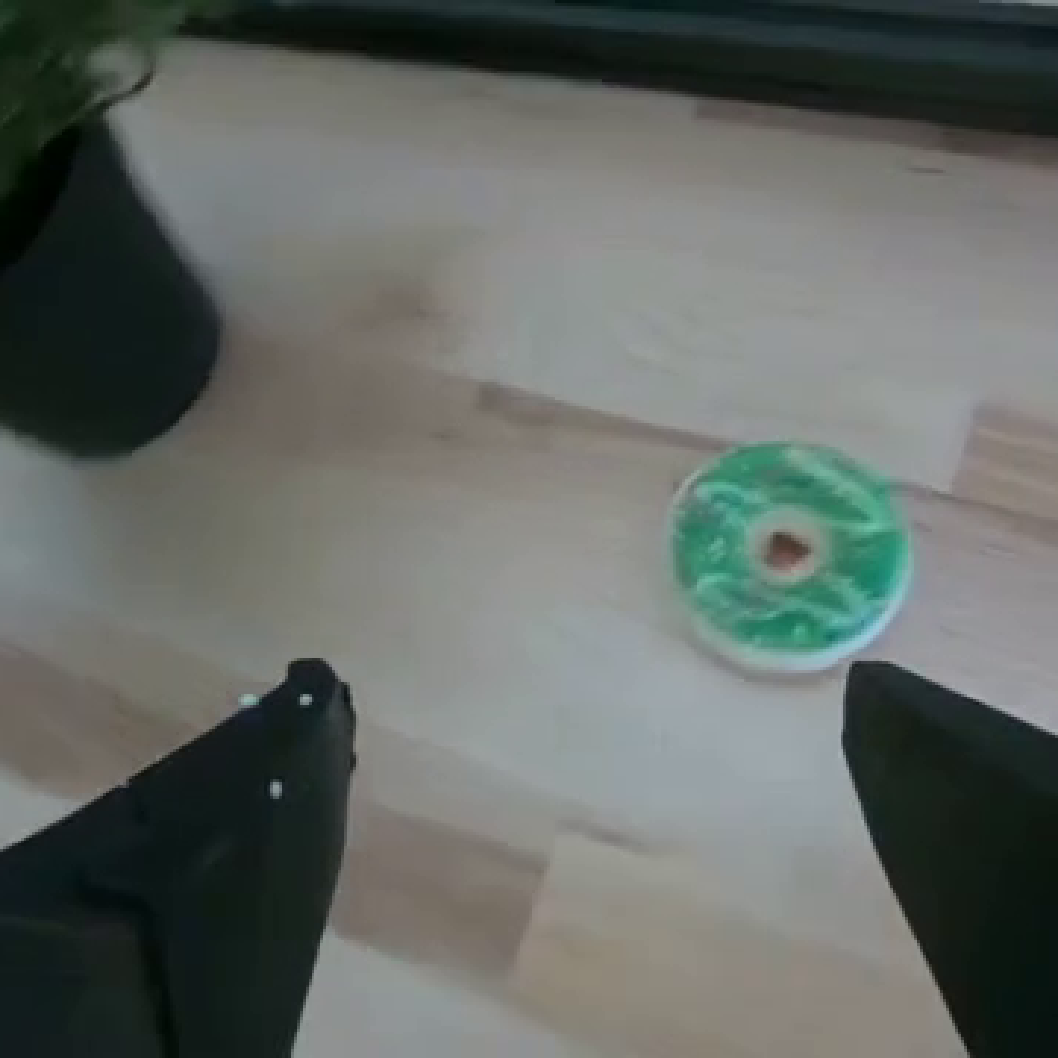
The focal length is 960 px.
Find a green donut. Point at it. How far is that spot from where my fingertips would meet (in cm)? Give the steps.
Where the fingertips would meet: at (603, 699), depth ~ 10.9 cm
Green donut: at (792, 548), depth ~ 20.4 cm
Ahead = object depth - fingertip depth = 20.4 - 10.9 = 9.5 cm
Right of the fingertips ~ 5.0 cm
Down from the fingertips ~ -1.6 cm
Total distance = sqrt(ahead**2 + right**2 + down**2) = sqrt(9.5**2 + 5.0**2 + (-1.6)**2) = 10.9 cm
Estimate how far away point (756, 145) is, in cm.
24.7
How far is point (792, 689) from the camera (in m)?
0.199
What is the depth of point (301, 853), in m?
0.086
